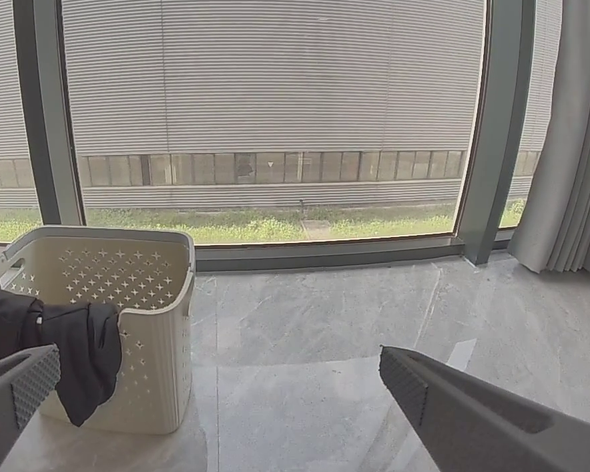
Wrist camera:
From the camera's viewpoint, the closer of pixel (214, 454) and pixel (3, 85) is pixel (214, 454).
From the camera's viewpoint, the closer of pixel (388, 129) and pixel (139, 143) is pixel (139, 143).
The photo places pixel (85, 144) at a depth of 92.6 cm.
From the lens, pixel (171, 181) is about 105.6 cm away.
